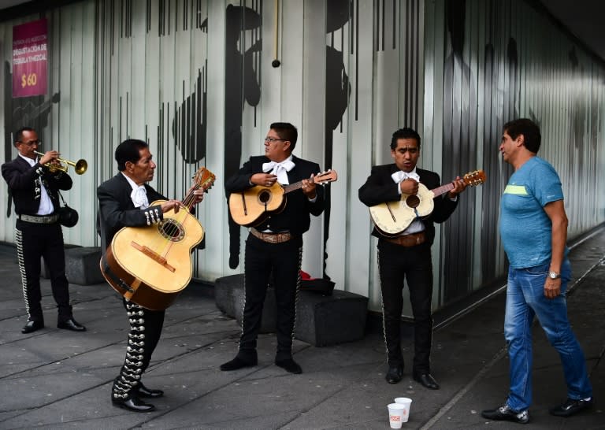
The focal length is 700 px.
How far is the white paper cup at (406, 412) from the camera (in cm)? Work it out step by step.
Opposite edges: (403, 397), (403, 422)
Physical size ~ 15.0 cm
Size in pixels = 422 - 397 = 25 px
Distance = focal length * physical size / size in pixels = 700 * 15.0 / 25 = 420.0 cm
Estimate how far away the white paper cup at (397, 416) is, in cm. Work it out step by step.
Opposite edges: (395, 403), (398, 429)
Physical size ~ 15.0 cm
Size in pixels = sqrt((398 - 395)**2 + (429 - 403)**2) = 26 px
Distance = focal length * physical size / size in pixels = 700 * 15.0 / 26 = 403.8 cm
